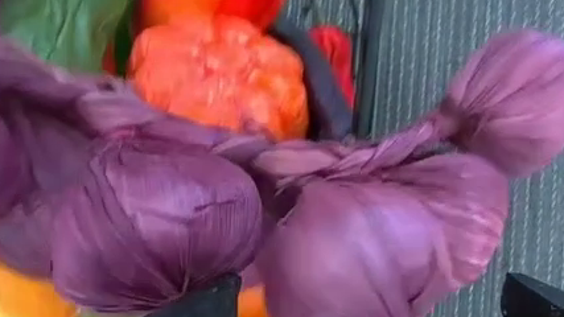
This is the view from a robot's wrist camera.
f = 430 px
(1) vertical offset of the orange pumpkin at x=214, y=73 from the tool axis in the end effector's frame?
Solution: up by 4.9 cm
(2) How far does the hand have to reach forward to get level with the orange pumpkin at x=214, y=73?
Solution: 7.4 cm
